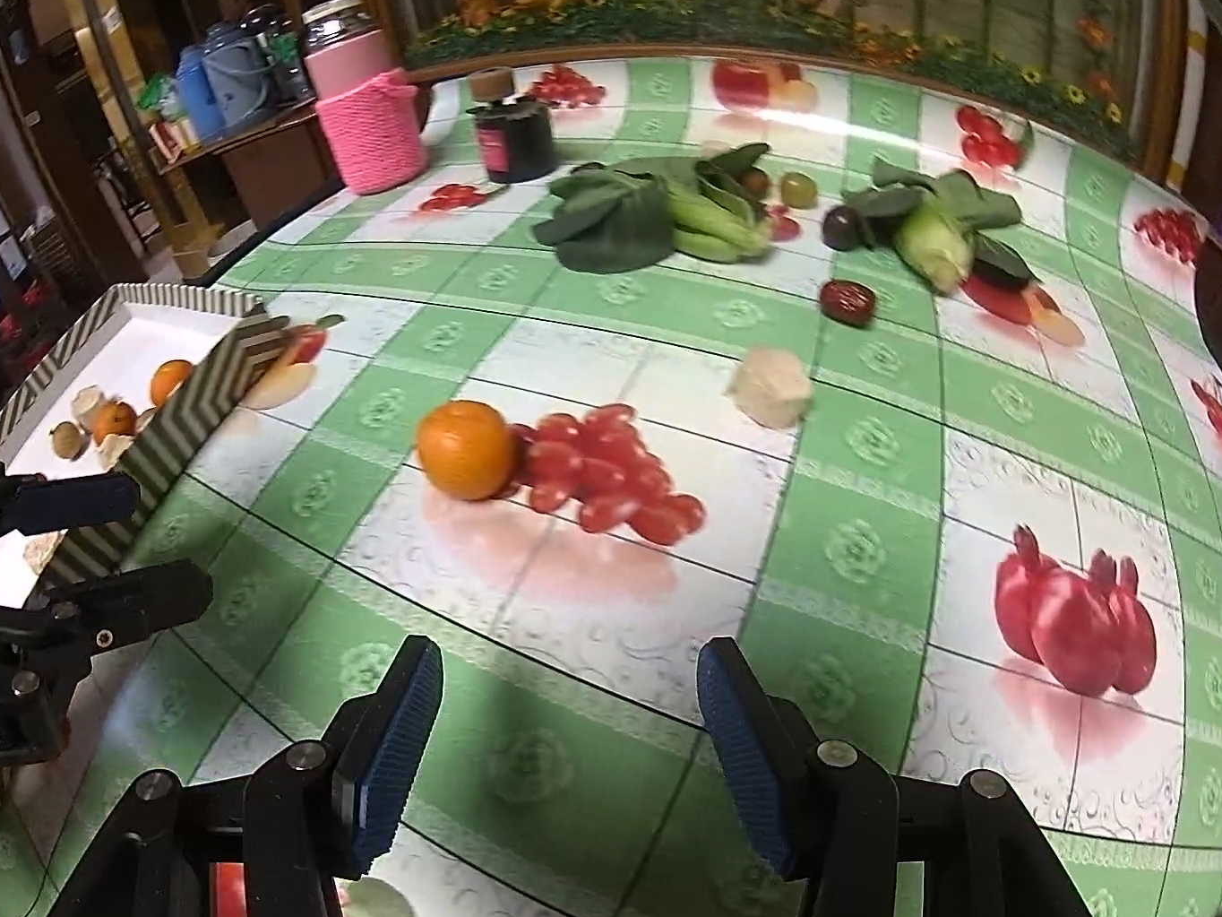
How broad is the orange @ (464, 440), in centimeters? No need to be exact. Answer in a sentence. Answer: Side to side, the width of the orange @ (464, 440) is about 3 cm.
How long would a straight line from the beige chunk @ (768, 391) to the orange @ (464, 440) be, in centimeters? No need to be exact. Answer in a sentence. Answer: From the beige chunk @ (768, 391) to the orange @ (464, 440) it is 10 cm.
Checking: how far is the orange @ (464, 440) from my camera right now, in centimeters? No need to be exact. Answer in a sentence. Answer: The distance from the camera to the orange @ (464, 440) comes out to 17 cm.
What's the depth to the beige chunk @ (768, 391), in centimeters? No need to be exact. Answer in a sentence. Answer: Along the camera's viewing axis, the beige chunk @ (768, 391) is 18 cm out.
